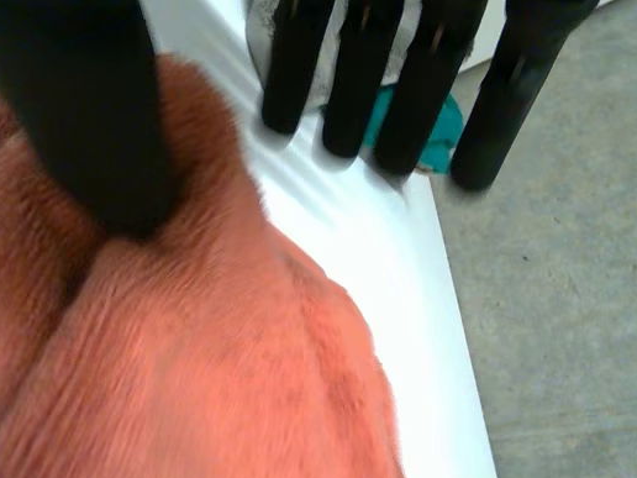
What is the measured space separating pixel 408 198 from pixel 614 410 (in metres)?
0.323

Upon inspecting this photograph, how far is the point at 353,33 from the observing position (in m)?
0.136

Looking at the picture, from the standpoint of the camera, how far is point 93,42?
0.063 m

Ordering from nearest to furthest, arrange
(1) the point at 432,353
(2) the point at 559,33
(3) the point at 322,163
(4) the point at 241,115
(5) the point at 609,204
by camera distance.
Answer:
(2) the point at 559,33 → (4) the point at 241,115 → (3) the point at 322,163 → (1) the point at 432,353 → (5) the point at 609,204

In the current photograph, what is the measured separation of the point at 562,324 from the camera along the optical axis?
1.969 ft

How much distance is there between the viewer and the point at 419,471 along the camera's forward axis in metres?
0.357

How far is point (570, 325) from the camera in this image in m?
0.594

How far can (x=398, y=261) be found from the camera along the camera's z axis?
48.0cm

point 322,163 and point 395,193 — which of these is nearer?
point 322,163

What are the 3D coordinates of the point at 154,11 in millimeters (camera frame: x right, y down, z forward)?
(-88, -122, 254)

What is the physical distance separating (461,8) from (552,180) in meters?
0.630

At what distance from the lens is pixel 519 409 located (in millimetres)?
586

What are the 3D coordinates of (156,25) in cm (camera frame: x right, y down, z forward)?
(-8.6, -11.3, 25.1)

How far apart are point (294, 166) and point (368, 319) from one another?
0.126m

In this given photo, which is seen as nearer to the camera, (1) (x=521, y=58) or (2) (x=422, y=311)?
(1) (x=521, y=58)

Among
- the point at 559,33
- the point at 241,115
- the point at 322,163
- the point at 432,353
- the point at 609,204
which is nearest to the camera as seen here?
the point at 559,33

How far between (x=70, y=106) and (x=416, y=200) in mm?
600

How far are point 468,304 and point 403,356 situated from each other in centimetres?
29.5

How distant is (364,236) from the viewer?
1.372 feet

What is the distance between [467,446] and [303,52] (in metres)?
0.463

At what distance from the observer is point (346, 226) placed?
0.388 m

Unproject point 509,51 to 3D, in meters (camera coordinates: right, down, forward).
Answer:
(0.046, -0.046, 0.119)
